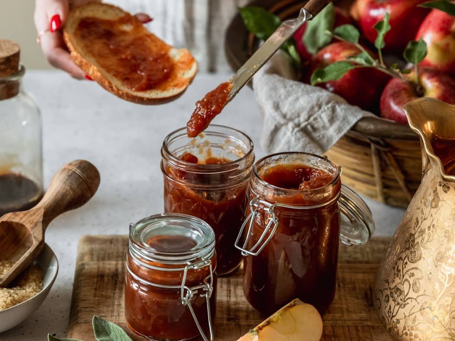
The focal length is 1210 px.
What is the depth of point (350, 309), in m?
0.82
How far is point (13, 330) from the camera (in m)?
0.81
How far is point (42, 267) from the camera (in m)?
0.83
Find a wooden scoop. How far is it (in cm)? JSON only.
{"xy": [32, 221], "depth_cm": 84.5}
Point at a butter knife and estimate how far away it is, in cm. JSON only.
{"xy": [268, 50], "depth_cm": 83.6}
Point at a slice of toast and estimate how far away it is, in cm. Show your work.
Pixel: (126, 54)
Edge pixels: (66, 20), (185, 89)
Size in the image = √((185 − 66)² + (89 − 20)²) = 138 px
Actual size ≈ 11.2 cm
Distance = focal length × actual size / size in the image = 1210 × 11.2 / 138 = 98.2 cm
